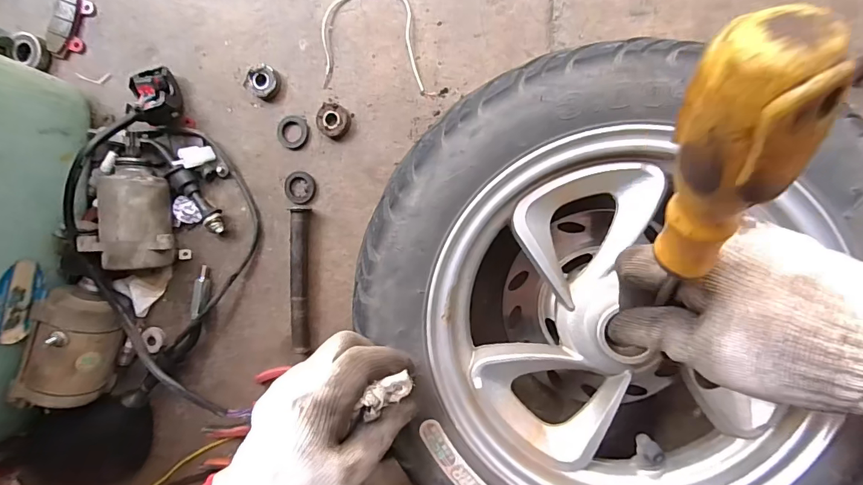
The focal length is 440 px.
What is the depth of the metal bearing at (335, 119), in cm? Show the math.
Opposite edges: (318, 110), (349, 129)
Real span ≈ 3.5 cm
Span in pixels = √((349 − 318)² + (129 − 110)²) = 36 px
Distance from the camera = focal length × real span / span in pixels = 440 × 3.5 / 36 = 42.8 cm
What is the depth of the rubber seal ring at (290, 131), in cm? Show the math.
Opposite edges: (293, 115), (293, 150)
Real span ≈ 3.4 cm
Span in pixels = 150 − 115 = 35 px
Distance from the camera = focal length × real span / span in pixels = 440 × 3.4 / 35 = 42.7 cm
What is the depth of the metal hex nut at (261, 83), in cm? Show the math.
Opposite edges: (264, 64), (264, 101)
Real span ≈ 3.6 cm
Span in pixels = 101 − 64 = 37 px
Distance from the camera = focal length × real span / span in pixels = 440 × 3.6 / 37 = 42.8 cm
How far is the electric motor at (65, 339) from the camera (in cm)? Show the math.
Opposite edges: (85, 287), (50, 408)
Real span ≈ 12.4 cm
Span in pixels = √((85 − 50)² + (408 − 287)²) = 126 px
Distance from the camera = focal length × real span / span in pixels = 440 × 12.4 / 126 = 43.3 cm
